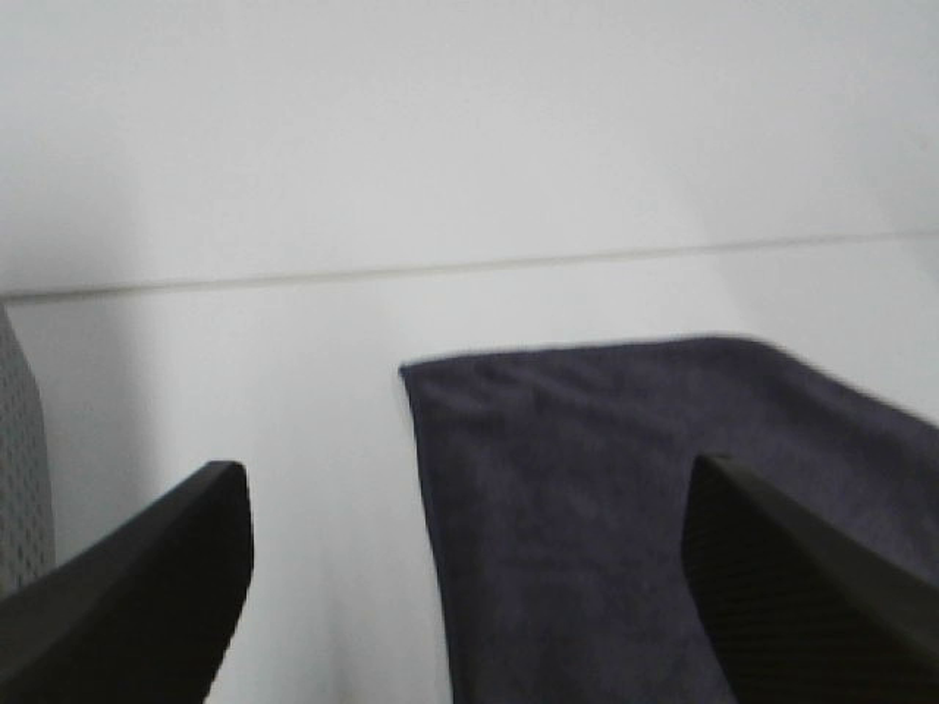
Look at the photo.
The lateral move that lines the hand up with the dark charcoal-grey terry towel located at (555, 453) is 0.050 m right.
